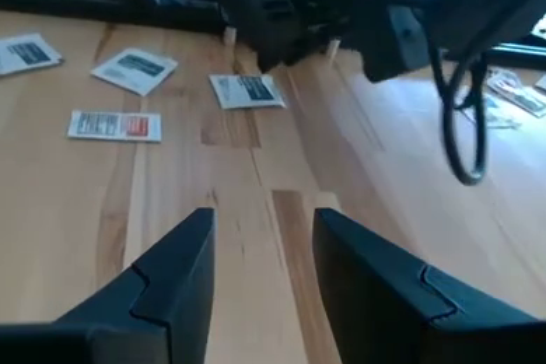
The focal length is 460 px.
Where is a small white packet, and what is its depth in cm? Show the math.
Location: (121, 126)
Opposite edges: (69, 124), (160, 128)
Span in pixels = √((160 - 69)² + (128 - 124)²) = 91 px
True span ≈ 6.2 cm
Distance = focal length · true span / span in pixels = 460 · 6.2 / 91 = 31.3 cm
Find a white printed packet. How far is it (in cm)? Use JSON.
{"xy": [14, 55], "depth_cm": 36.3}
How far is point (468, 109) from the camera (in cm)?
41.8
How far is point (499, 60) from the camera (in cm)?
51.2
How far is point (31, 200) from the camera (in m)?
0.253
